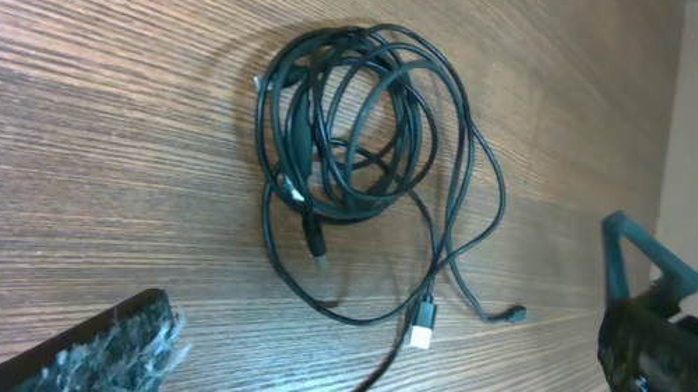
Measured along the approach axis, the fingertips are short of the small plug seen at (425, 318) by 155 mm.
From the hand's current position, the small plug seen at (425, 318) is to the right.
